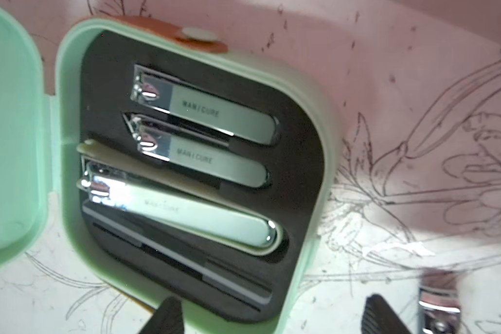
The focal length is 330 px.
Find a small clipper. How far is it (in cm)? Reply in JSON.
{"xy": [161, 92], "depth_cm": 11.5}
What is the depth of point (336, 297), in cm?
13.1
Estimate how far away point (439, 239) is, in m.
0.111
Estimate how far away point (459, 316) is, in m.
0.116
